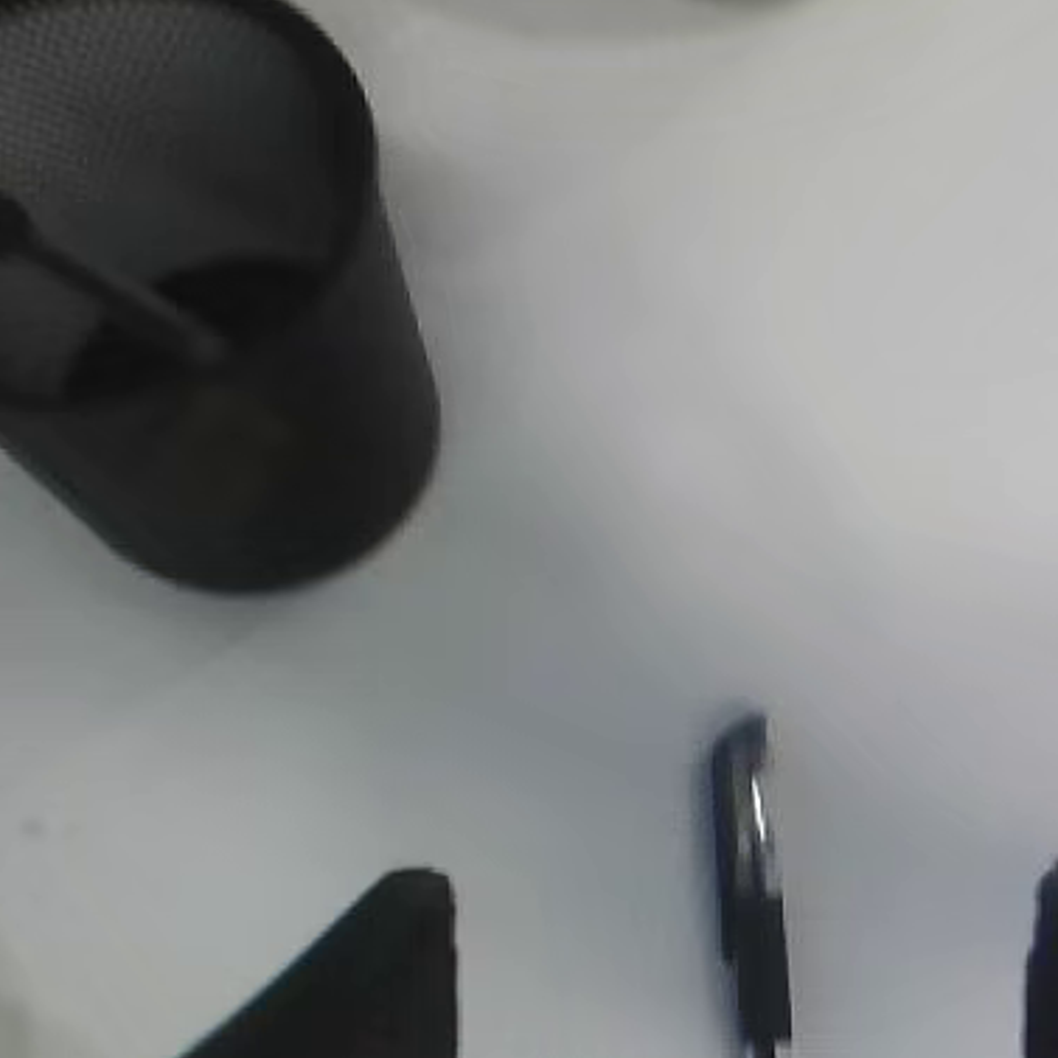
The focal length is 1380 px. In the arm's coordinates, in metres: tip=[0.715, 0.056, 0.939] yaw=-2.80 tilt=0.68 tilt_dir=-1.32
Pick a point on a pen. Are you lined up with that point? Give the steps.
Pen: at (756, 947)
Spot straight below the gripper: (671, 1009)
Gap right in the image ≈ 0.017 m
Gap up in the image ≈ 0.012 m
Image right, in the arm's axes = (cos(yaw), sin(yaw)) = (cos(-2.80), sin(-2.80)) = (-0.942, -0.335)
Image up, in the arm's axes = (-sin(yaw), cos(yaw)) = (0.335, -0.942)
Move = gap right × image right + gap up × image up = 0.017 × (-0.942, -0.335) + 0.012 × (0.335, -0.942) = (-0.012, -0.017) m
Target = tip + move = (0.715, 0.056) + (-0.012, -0.017) = (0.703, 0.039) m
Length of the move = √((-0.012)² + (-0.017)²) = 0.021 m
Lined up (within 0.02 m)? 0.021 ≥ 0.02, so no
